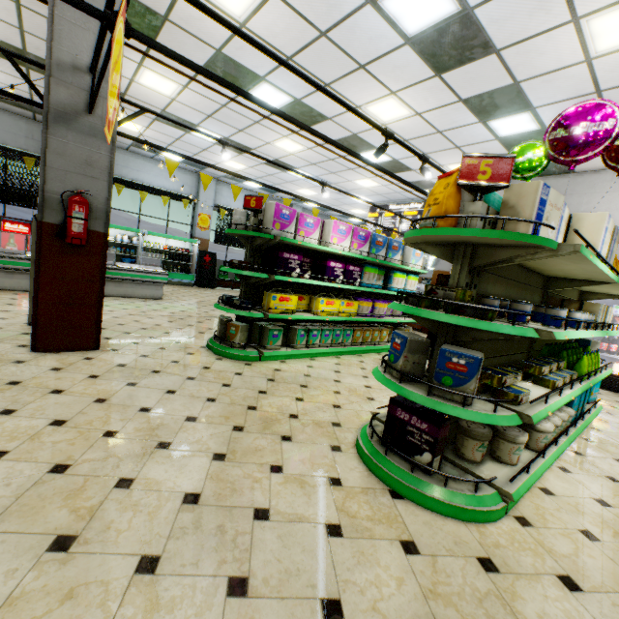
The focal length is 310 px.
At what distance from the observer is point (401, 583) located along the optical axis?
157 centimetres

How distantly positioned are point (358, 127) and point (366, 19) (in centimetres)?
307

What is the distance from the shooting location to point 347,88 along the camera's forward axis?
5.88 metres

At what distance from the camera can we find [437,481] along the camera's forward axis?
7.29ft

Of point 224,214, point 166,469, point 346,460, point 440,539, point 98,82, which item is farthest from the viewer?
point 224,214

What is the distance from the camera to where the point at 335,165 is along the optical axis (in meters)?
10.1

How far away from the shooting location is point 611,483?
2.87 m

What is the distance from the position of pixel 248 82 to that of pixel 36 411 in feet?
21.6

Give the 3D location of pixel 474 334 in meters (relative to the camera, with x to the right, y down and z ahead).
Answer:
(1.23, 0.18, 2.31)

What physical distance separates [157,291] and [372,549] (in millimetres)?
8824

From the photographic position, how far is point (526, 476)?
8.12 ft

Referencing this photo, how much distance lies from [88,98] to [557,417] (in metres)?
6.23

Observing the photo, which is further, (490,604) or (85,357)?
(85,357)

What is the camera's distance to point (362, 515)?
1982mm

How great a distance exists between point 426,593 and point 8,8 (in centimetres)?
928

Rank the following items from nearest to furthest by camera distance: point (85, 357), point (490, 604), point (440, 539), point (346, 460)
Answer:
1. point (490, 604)
2. point (440, 539)
3. point (346, 460)
4. point (85, 357)

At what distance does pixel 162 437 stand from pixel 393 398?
1885mm

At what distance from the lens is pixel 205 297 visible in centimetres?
1109

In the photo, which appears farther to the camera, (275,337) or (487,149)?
(487,149)

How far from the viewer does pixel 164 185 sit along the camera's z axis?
13156mm

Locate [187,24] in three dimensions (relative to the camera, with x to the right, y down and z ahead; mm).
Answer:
(-1933, -4501, 4891)

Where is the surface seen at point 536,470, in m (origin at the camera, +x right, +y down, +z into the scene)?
(1.91, 1.35, 2.60)

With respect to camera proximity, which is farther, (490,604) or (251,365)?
(251,365)
